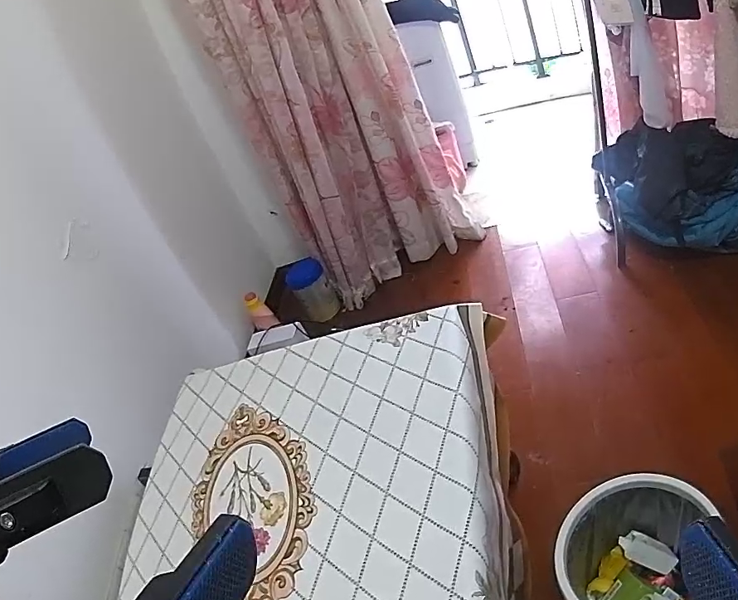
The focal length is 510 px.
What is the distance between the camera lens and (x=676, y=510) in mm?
617

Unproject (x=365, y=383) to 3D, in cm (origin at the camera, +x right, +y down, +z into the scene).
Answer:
(-0.7, 12.7, 77.9)

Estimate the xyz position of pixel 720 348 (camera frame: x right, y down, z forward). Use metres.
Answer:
(0.851, 0.098, 1.036)

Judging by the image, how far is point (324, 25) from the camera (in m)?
1.32

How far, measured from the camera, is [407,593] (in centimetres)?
49.2

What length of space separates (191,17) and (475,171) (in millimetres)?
1406

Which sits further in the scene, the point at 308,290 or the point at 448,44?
the point at 448,44

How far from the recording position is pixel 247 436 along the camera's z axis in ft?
2.62

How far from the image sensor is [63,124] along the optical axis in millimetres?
1048

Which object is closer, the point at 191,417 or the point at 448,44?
the point at 191,417

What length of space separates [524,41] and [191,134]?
204.8 cm

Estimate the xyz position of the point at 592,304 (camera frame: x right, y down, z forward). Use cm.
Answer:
(61.5, 0.4, 132.6)

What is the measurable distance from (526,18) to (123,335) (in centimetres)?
266.2

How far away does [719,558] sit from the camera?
7.5cm

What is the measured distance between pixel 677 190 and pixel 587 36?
0.51 meters

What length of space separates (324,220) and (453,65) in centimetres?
100.0

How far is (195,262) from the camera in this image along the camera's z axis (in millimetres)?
1506

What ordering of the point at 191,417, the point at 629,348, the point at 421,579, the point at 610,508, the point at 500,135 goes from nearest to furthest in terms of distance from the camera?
the point at 421,579 → the point at 610,508 → the point at 191,417 → the point at 629,348 → the point at 500,135

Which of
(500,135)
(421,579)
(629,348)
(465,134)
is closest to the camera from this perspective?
(421,579)

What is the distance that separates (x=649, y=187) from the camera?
4.124 feet

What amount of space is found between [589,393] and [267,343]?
94.7 centimetres

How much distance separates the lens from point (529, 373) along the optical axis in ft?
4.04

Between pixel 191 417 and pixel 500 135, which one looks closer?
pixel 191 417
